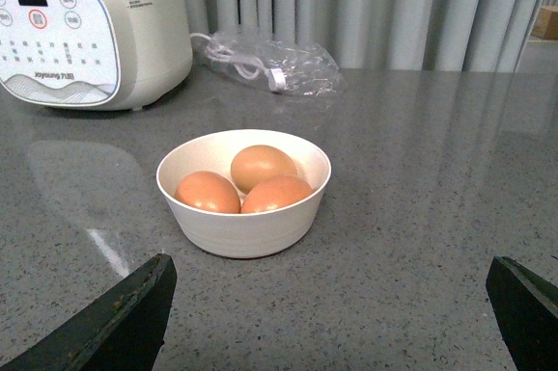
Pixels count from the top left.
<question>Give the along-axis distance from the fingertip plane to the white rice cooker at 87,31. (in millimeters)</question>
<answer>332 mm.</answer>
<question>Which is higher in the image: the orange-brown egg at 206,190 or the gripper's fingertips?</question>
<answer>The orange-brown egg at 206,190.</answer>
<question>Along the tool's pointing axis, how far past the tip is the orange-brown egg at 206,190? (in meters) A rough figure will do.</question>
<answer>0.13 m.</answer>
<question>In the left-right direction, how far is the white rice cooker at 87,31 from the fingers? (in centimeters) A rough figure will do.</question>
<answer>Left 22 cm.</answer>
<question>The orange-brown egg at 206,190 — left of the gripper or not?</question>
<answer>Yes.</answer>
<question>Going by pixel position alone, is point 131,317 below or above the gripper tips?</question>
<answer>Below.</answer>
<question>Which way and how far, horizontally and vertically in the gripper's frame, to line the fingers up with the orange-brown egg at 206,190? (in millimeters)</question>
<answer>Left 64 mm; down 60 mm.</answer>
